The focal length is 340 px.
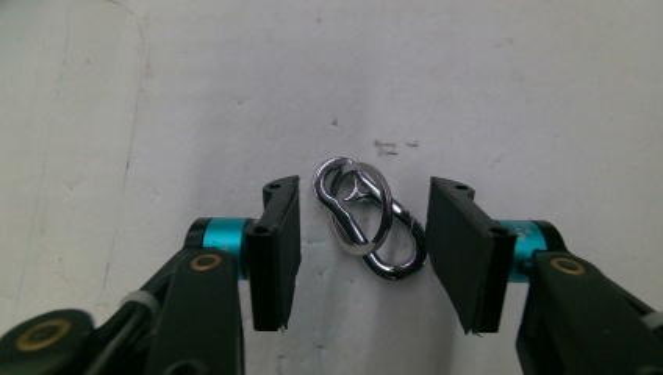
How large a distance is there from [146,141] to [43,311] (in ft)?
0.249

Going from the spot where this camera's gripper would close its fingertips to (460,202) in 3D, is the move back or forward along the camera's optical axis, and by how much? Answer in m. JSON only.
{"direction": "back", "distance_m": 0.032}

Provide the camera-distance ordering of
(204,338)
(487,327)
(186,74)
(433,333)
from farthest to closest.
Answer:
(186,74) → (433,333) → (487,327) → (204,338)

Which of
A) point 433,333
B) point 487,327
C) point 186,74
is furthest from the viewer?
point 186,74

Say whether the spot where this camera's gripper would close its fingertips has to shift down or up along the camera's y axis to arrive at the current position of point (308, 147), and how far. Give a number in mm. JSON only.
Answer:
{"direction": "up", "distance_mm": 22}

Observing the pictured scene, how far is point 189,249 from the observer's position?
0.074 metres

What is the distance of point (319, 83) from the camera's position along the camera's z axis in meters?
0.129

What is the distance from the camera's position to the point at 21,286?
0.131m

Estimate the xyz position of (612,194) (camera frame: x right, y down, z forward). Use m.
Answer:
(0.095, 0.002, 0.114)

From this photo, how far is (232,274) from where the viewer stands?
0.207 ft

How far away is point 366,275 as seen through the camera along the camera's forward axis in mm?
119

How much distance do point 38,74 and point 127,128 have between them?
4.9cm

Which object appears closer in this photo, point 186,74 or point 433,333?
point 433,333

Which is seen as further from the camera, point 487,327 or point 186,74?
point 186,74

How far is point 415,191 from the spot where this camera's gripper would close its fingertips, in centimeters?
2.2

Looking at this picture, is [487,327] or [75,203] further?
[75,203]

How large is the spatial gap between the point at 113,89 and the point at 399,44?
116 millimetres

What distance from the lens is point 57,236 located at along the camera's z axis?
132mm

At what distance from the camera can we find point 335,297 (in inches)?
4.69

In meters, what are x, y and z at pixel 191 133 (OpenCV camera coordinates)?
(-0.055, -0.021, 0.132)

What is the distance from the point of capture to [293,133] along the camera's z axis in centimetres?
12.8

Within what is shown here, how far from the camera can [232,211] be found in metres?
0.127

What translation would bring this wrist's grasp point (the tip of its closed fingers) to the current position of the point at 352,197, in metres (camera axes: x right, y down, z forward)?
(-0.002, -0.004, 0.007)

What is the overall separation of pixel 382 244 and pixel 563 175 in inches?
2.65

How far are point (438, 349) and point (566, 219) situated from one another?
62 mm

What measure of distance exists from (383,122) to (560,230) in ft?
0.233

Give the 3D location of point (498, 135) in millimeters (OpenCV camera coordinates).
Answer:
(59, -19, 121)
